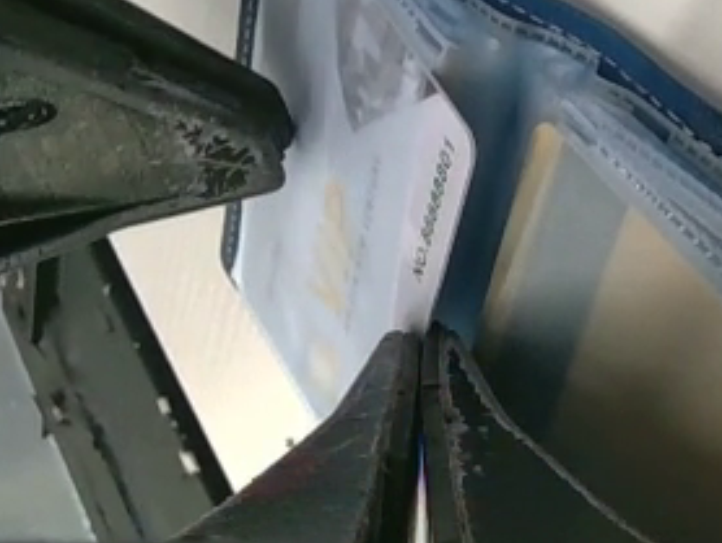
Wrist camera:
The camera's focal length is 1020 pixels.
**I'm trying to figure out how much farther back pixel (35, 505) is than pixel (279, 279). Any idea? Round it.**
It's 29cm farther away.

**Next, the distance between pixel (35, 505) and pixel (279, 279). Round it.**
About 33cm, straight-line.

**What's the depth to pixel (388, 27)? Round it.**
Somewhere near 14cm.

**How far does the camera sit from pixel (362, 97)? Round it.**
Roughly 15cm from the viewpoint.

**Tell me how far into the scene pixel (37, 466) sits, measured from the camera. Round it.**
Approximately 46cm.

